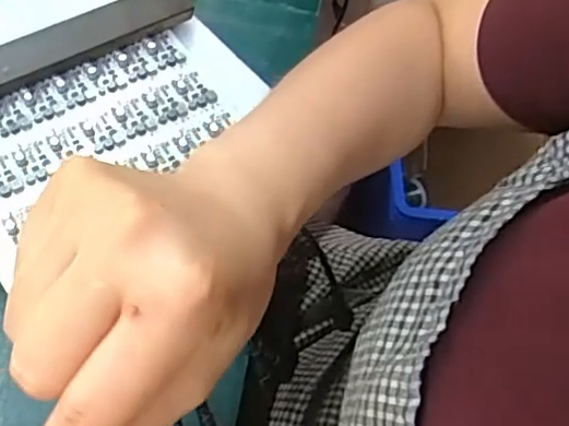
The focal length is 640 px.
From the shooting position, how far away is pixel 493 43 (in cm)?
32.3

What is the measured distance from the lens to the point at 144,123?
0.408m

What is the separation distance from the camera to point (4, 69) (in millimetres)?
385

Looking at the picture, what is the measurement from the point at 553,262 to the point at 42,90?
314mm

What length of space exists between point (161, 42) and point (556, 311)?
12.18 inches

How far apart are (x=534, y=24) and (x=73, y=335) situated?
0.834 feet

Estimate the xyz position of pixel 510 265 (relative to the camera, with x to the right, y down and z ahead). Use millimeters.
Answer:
(78, 17, 254)

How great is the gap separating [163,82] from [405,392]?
0.868 ft

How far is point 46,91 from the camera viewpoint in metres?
0.405

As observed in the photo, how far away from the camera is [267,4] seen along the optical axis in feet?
1.740

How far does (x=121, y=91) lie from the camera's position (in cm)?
41.5

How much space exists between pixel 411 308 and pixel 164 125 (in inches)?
8.11

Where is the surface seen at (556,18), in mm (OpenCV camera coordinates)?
(118, -89, 307)

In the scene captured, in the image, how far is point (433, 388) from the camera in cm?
24.3

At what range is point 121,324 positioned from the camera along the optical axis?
6.35 inches

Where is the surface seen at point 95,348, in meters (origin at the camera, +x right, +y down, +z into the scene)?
(-0.049, 0.035, 0.162)

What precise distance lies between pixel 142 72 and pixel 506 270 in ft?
0.895

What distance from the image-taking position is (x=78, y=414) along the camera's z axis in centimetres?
16.0
